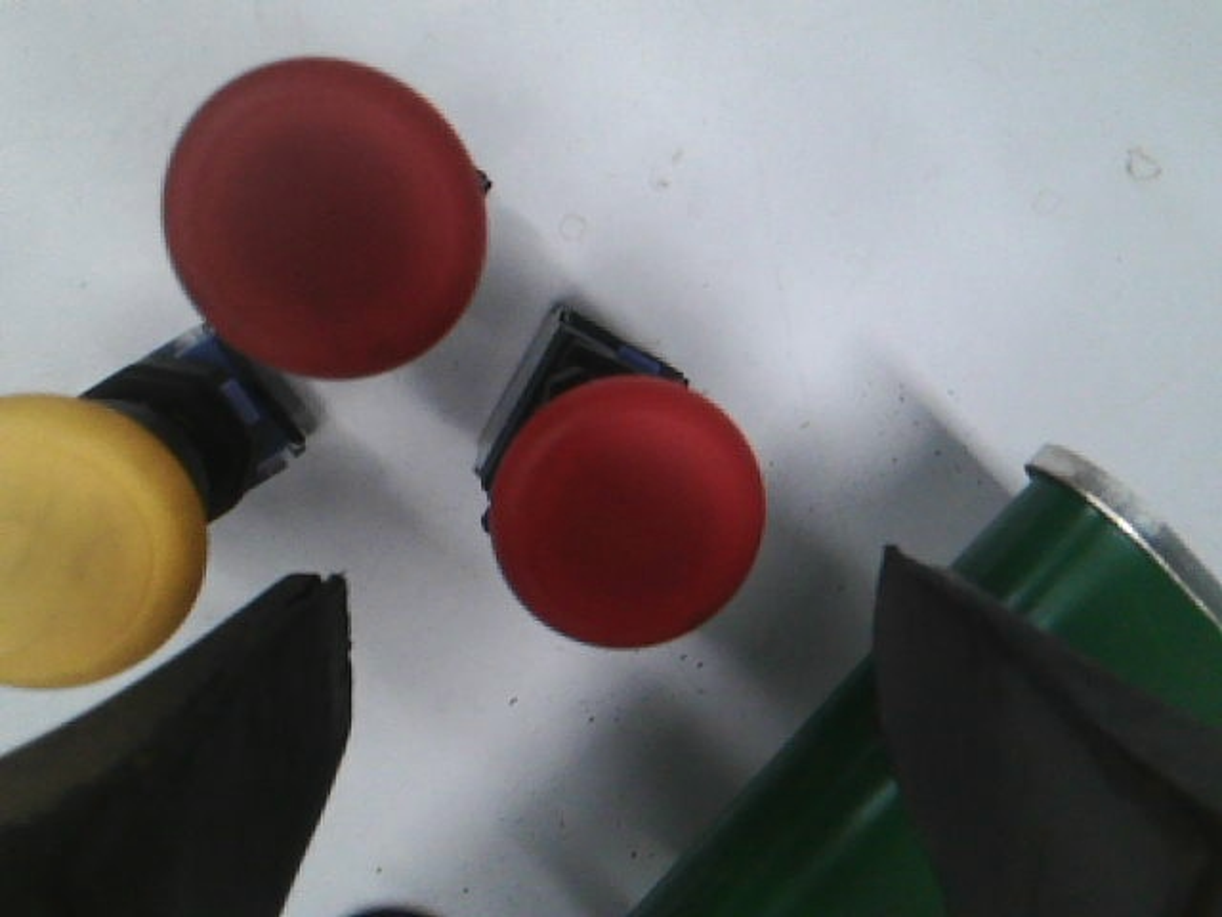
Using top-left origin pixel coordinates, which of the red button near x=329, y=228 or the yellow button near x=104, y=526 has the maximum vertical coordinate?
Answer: the yellow button
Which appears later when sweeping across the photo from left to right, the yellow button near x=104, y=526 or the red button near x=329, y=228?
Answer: the red button
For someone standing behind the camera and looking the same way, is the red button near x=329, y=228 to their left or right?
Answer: left
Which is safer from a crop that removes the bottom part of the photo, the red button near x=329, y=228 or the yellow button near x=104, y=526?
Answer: the red button
